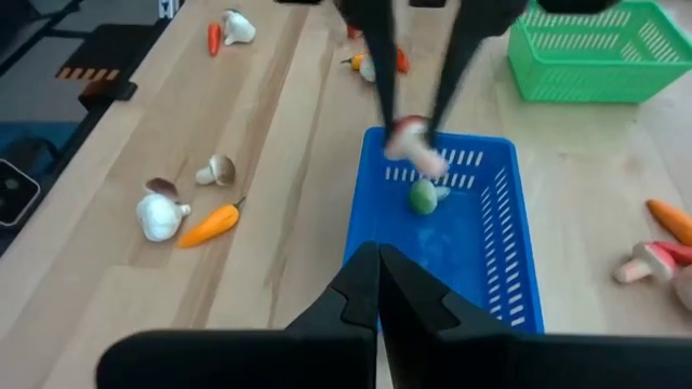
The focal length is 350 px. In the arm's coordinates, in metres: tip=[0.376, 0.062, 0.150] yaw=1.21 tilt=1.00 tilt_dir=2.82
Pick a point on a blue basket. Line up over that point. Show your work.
Blue basket: pixel (467, 242)
Spot straight below the gripper: (379, 365)
Offset right in the image ≈ 0.074 m
Offset up in the image ≈ 0.087 m
Image right, in the arm's axes = (cos(yaw), sin(yaw)) = (cos(1.21), sin(1.21)) = (0.353, 0.936)
Image up, in the arm's axes = (-sin(yaw), cos(yaw)) = (-0.936, 0.353)
Move = offset right × image right + offset up × image up = 0.074 × (0.353, 0.936) + 0.087 × (-0.936, 0.353) = (-0.055, 0.100) m
Goal = tip + move = (0.376, 0.062) + (-0.055, 0.100) = (0.321, 0.162) m
Length of the move = √((-0.055)² + 0.100²) = 0.114 m
Lined up before the move (within 0.02 m)? 0.114 ≥ 0.02, so no
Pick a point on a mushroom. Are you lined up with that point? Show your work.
Mushroom: pixel (217, 173)
Spot straight below the gripper: (379, 365)
Offset right in the image ≈ -0.130 m
Offset up in the image ≈ 0.146 m
Image right, in the arm's axes = (cos(yaw), sin(yaw)) = (cos(1.21), sin(1.21)) = (0.353, 0.936)
Image up, in the arm's axes = (-sin(yaw), cos(yaw)) = (-0.936, 0.353)
Move = offset right × image right + offset up × image up = -0.130 × (0.353, 0.936) + 0.146 × (-0.936, 0.353) = (-0.183, -0.070) m
Goal = tip + move = (0.376, 0.062) + (-0.183, -0.070) = (0.193, -0.008) m
Length of the move = √((-0.183)² + (-0.070)²) = 0.196 m
Lined up (within 0.02 m)? 0.196 ≥ 0.02, so no
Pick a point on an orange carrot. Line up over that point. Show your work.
Orange carrot: pixel (674, 219)
Spot straight below the gripper: (379, 365)
Offset right in the image ≈ 0.240 m
Offset up in the image ≈ 0.101 m
Image right, in the arm's axes = (cos(yaw), sin(yaw)) = (cos(1.21), sin(1.21)) = (0.353, 0.936)
Image up, in the arm's axes = (-sin(yaw), cos(yaw)) = (-0.936, 0.353)
Move = offset right × image right + offset up × image up = 0.240 × (0.353, 0.936) + 0.101 × (-0.936, 0.353) = (-0.010, 0.260) m
Goal = tip + move = (0.376, 0.062) + (-0.010, 0.260) = (0.366, 0.322) m
Length of the move = √((-0.010)² + 0.260²) = 0.260 m
Lined up before the move (within 0.02 m)? 0.260 ≥ 0.02, so no
